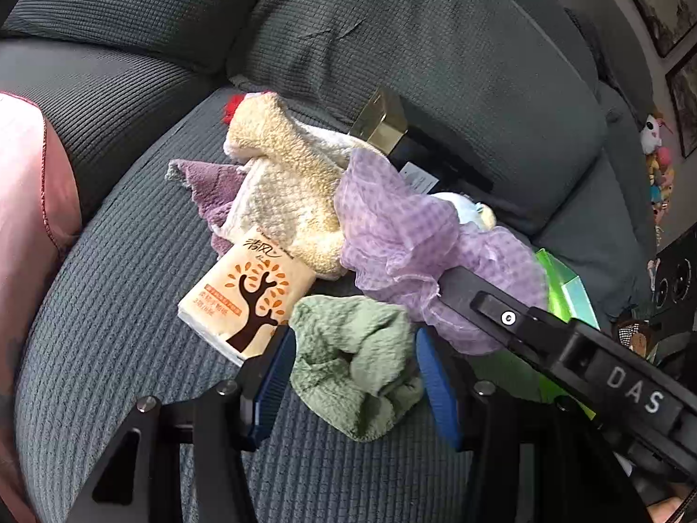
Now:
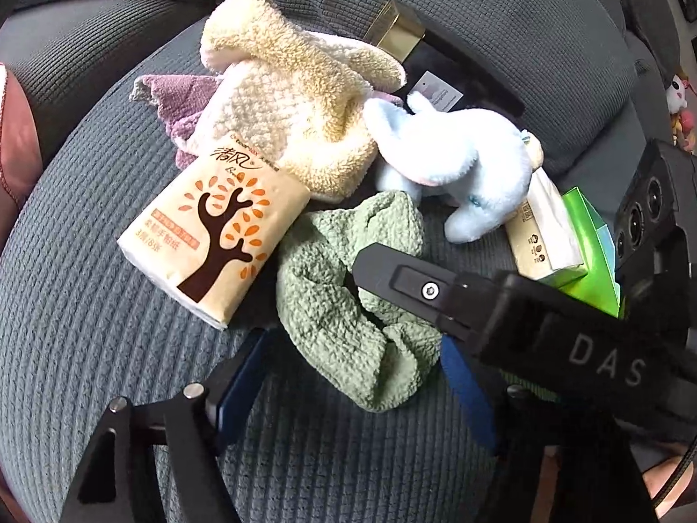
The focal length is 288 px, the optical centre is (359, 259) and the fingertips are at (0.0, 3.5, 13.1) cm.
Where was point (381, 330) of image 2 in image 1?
[362, 384]
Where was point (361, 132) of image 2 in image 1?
[353, 224]
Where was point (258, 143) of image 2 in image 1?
[275, 232]
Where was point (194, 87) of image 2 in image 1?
[220, 177]
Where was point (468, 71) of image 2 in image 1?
[444, 157]
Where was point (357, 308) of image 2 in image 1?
[347, 371]
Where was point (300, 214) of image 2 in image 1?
[308, 290]
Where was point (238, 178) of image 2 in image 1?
[266, 264]
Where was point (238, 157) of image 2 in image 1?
[264, 247]
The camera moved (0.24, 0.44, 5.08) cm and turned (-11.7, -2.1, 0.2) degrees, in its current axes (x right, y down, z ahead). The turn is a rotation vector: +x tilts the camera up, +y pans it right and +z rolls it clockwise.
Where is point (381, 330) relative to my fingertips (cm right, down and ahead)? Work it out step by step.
Same point in image 1: (362, 384)
Lens distortion: too large to triangulate
Depth by eye ≈ 13.7 cm
Right of the camera = (x − centre x) × depth ÷ focal length = (381 − 359) × 13.7 ÷ 288 = 1.0 cm
Down from the camera = (y − centre y) × depth ÷ focal length = (330 − 259) × 13.7 ÷ 288 = 3.4 cm
Offset = (right, down, depth) − fingertips = (1.0, 3.4, 13.7) − (0.0, 3.5, 13.1) = (1.0, -0.1, 0.6) cm
If I closed now, would that point be between the fingertips? maybe
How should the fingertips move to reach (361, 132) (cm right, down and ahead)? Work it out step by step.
Same point in image 1: (353, 224)
Lens distortion: too large to triangulate
Depth by eye ≈ 15.2 cm
Right of the camera ≈ 0.1 cm
Down from the camera ≈ -7.2 cm
Offset = (right, down, depth) − fingertips = (0.1, -7.2, 15.2) − (0.0, 3.5, 13.1) = (0.1, -10.7, 2.1) cm
If I closed now, would that point be between the fingertips? no
